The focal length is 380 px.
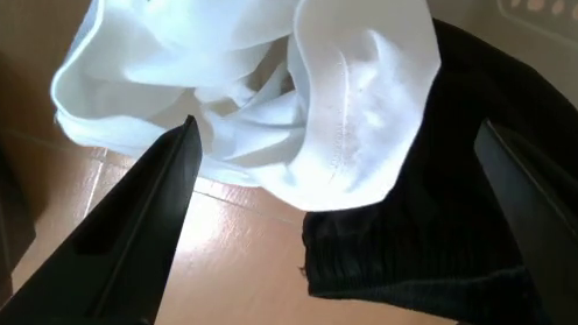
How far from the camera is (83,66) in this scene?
22.0 centimetres

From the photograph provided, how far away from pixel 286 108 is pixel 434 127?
0.149 m

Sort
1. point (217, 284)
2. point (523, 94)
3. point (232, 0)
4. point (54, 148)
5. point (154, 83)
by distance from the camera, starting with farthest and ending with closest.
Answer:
point (217, 284), point (54, 148), point (523, 94), point (154, 83), point (232, 0)

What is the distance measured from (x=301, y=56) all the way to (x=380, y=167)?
6.8 cm

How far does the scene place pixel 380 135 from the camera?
0.602 ft

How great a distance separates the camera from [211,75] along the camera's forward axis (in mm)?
218

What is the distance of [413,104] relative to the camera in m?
0.179

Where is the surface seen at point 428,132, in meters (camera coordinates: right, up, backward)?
(0.109, 0.024, -0.287)

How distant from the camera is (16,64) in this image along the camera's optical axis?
1.697 ft

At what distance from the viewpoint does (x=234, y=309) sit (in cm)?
74.6

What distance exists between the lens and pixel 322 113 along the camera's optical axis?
18.1 cm

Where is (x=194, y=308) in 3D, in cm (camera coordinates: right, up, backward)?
(-18.0, -27.9, -73.5)

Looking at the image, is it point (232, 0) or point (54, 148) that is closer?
point (232, 0)

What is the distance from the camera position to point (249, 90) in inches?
8.84

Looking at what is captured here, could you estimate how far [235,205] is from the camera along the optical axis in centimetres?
64.4

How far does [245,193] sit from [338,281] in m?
0.372

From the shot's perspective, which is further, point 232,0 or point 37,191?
point 37,191

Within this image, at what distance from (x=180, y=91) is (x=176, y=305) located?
0.600 metres

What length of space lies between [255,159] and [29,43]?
1.510 feet

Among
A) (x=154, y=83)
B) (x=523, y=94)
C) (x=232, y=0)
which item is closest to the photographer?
(x=232, y=0)

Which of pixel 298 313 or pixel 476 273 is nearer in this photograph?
pixel 476 273

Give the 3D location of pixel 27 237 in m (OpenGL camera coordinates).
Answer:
(-0.411, -0.117, -0.613)
